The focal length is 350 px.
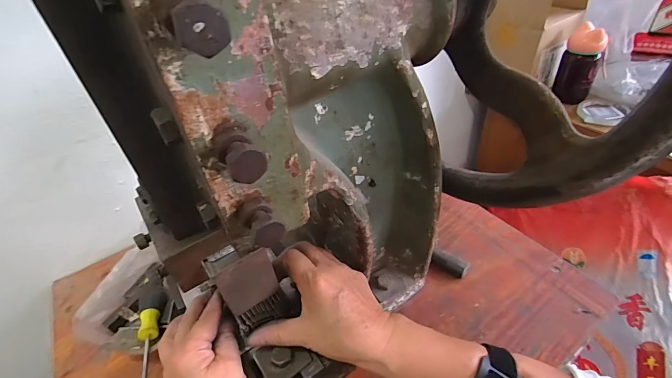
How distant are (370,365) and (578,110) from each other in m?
0.739

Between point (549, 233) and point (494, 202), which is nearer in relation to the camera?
point (494, 202)

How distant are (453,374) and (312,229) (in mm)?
205

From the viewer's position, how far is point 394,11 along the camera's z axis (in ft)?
0.815

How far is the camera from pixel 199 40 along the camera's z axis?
117mm

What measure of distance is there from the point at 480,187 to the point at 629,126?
15.4 cm

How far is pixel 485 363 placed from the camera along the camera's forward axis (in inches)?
10.38

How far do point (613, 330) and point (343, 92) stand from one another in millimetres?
695

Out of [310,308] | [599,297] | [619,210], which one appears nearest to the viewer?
[310,308]

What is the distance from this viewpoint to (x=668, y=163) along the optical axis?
2.022 feet

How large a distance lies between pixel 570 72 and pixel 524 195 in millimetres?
563

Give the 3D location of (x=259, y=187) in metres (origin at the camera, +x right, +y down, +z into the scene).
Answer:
(-0.042, -0.001, 0.193)

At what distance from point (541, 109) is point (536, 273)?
0.848 feet

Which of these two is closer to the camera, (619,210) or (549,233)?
(619,210)

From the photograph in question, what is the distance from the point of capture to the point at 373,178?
1.237 ft

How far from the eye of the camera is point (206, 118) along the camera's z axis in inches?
6.24

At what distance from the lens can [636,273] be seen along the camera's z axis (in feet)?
2.064

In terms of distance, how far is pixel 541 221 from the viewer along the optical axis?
0.717 m

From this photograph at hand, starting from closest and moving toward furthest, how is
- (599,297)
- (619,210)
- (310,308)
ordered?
(310,308), (599,297), (619,210)

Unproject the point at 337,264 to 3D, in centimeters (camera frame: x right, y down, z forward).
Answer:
(0.1, 6.7, 30.6)

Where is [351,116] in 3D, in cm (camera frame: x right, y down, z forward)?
(1.4, -6.5, 31.5)

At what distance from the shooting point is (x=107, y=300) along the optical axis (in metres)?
0.462

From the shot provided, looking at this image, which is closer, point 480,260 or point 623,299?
point 480,260
